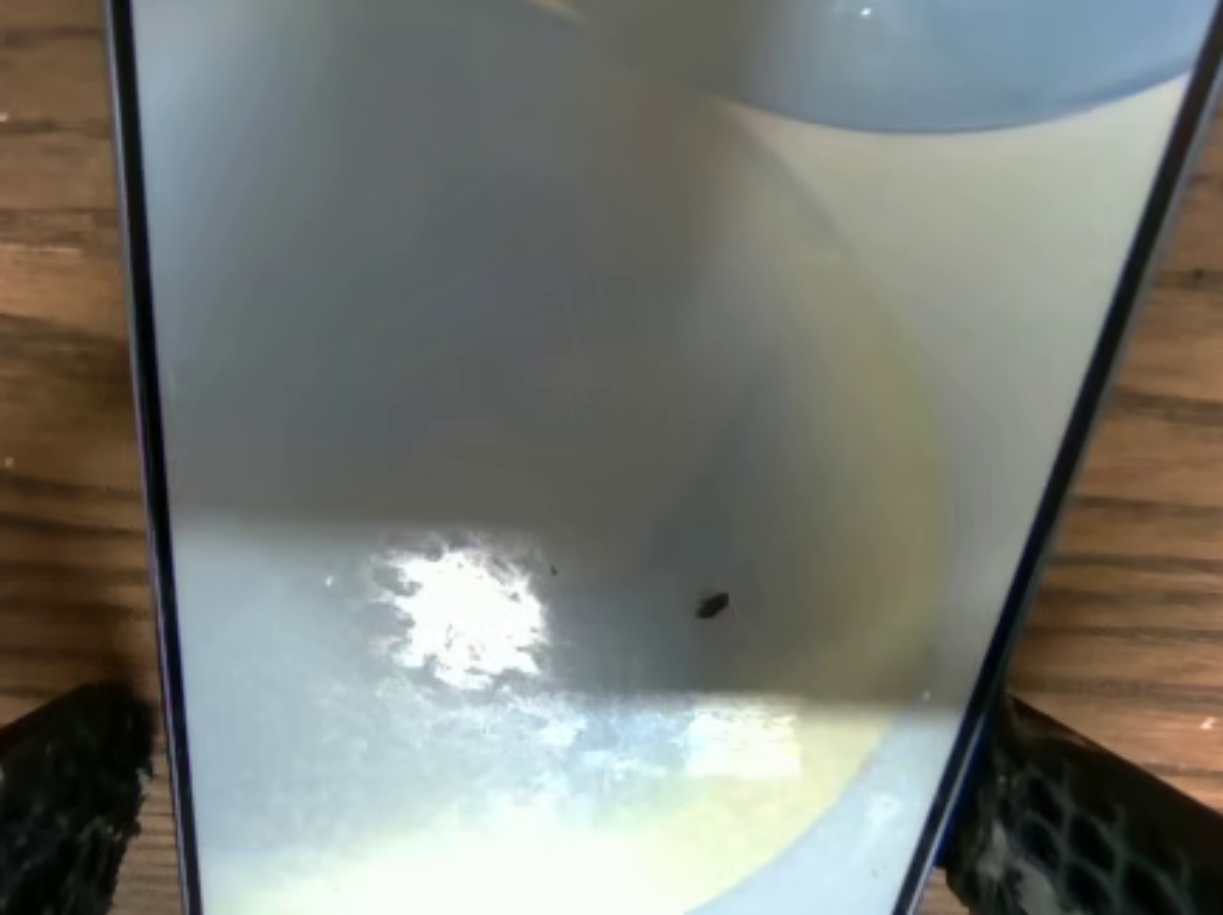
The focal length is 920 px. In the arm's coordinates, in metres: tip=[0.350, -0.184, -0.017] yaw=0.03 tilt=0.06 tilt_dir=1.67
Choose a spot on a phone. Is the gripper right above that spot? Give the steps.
Phone: pixel (651, 193)
Where the gripper would land: (540, 734)
Gap right in the picture: about 0.008 m
Gap up in the picture: about 0.056 m
Picture right, in the arm's axes = (cos(yaw), sin(yaw)) = (cos(0.03), sin(0.03)) = (1.000, 0.030)
Picture up, in the arm's axes = (-sin(yaw), cos(yaw)) = (-0.030, 1.000)
Move = gap right * picture right + gap up * picture up = 0.008 * (1.000, 0.030) + 0.056 * (-0.030, 1.000) = (0.006, 0.056) m
Target = tip + move = (0.350, -0.184) + (0.006, 0.056) = (0.356, -0.128) m
Distance to move = sqrt(0.006^2 + 0.056^2) = 0.056 m
Lined up (within 0.02 m)? 0.056 >= 0.02, so no
